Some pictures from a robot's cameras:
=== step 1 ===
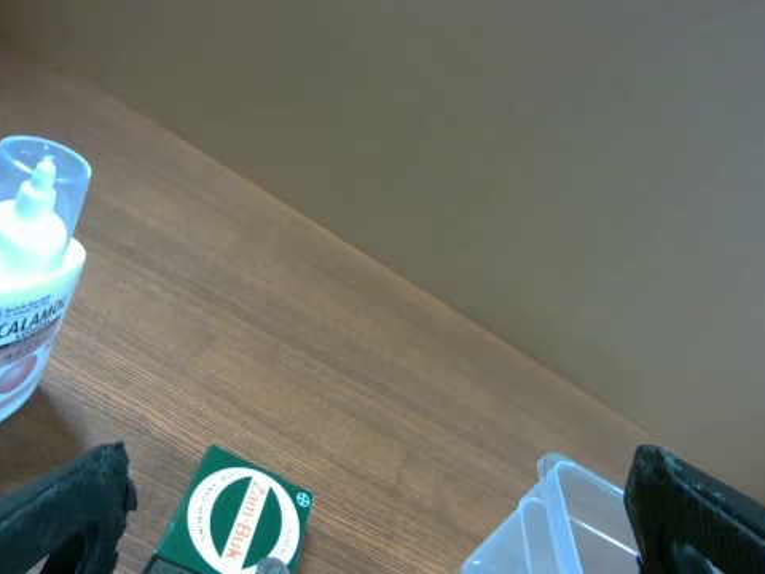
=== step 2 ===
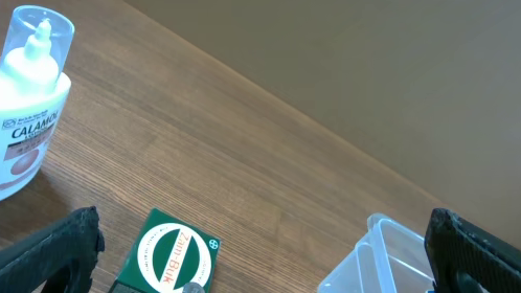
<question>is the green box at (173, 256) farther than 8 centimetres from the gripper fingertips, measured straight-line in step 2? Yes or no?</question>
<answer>Yes.</answer>
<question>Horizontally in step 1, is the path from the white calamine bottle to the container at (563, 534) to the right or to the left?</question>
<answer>Right.</answer>
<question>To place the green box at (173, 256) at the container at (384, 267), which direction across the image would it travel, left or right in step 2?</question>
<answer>Right.</answer>
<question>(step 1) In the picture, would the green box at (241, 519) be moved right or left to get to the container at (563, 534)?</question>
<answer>Right.</answer>
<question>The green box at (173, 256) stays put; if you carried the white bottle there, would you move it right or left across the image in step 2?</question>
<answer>Right.</answer>
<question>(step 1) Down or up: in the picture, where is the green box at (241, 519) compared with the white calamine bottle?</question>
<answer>Down.</answer>
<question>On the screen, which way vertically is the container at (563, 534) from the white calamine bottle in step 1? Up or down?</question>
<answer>Down.</answer>
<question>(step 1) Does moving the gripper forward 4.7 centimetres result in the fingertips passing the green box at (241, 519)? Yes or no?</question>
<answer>No.</answer>
